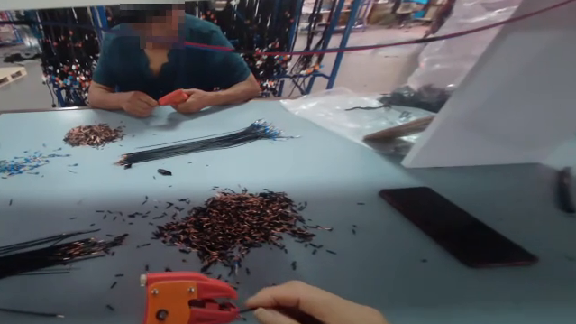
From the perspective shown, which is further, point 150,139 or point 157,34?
point 157,34

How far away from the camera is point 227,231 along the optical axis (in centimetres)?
38.6

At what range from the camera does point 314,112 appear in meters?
0.860

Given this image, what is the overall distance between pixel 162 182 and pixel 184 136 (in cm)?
22.2

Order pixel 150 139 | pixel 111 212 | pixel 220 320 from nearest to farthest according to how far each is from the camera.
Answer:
pixel 220 320, pixel 111 212, pixel 150 139

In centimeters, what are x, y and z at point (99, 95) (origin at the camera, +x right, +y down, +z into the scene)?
(-51.1, -26.2, 69.7)

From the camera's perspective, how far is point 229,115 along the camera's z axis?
0.798m

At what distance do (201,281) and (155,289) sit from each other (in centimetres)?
3.4

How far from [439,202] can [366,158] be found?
16.1cm

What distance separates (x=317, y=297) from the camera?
211 mm

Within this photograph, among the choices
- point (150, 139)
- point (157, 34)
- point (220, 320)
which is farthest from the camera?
point (157, 34)

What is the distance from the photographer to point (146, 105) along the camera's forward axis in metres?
0.637

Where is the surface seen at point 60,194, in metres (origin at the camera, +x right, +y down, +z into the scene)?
(-0.367, 0.071, 0.381)

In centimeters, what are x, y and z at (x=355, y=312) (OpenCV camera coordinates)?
(4.0, 12.8, 21.0)

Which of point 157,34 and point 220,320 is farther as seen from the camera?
point 157,34

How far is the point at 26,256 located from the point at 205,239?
9.15 inches

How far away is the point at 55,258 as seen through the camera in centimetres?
26.8

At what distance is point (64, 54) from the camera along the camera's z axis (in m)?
1.481

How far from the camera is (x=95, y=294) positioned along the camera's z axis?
252 millimetres

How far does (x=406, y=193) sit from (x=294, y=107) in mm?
446

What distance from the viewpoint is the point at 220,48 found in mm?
840

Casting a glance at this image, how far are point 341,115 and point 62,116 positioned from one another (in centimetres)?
76.3
